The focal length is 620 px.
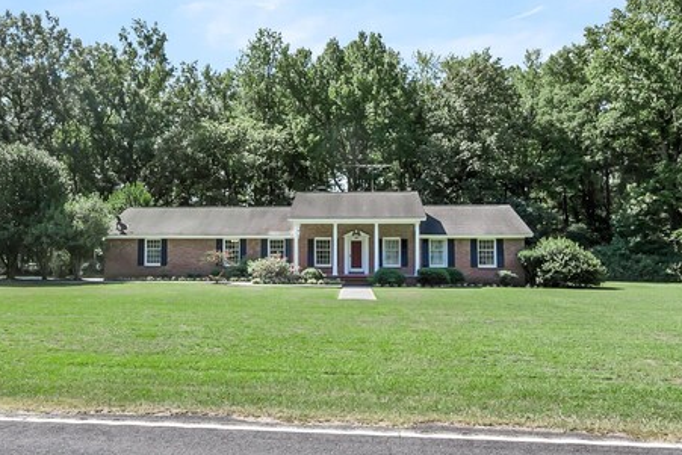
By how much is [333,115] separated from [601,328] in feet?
106

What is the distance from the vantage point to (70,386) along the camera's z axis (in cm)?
681

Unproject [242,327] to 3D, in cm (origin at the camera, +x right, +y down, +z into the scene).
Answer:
(-186, 188, 1157)

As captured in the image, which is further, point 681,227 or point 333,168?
point 333,168

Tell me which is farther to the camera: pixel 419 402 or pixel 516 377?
pixel 516 377

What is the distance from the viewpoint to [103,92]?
41883mm

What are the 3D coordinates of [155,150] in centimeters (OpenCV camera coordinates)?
(-1294, -536, 4195)

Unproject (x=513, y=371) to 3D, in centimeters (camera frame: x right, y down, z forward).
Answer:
(217, 182, 803)

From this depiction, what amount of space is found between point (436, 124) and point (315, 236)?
15.6 meters

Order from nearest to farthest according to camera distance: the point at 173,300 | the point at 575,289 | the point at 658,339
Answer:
the point at 658,339 < the point at 173,300 < the point at 575,289

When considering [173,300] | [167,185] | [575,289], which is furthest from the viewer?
[167,185]

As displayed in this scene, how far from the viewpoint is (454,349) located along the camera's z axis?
31.0ft

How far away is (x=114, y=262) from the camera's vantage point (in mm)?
32334

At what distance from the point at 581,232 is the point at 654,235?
4.95 metres

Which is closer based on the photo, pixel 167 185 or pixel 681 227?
pixel 681 227

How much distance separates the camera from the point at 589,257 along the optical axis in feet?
89.0

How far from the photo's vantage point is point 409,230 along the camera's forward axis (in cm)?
3135

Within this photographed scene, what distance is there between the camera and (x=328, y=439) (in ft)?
17.4

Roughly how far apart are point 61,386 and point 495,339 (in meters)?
6.88

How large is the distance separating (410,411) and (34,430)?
3.49 m

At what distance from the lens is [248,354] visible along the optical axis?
8789mm

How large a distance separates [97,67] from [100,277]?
54.0 ft

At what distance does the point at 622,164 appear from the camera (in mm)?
42024
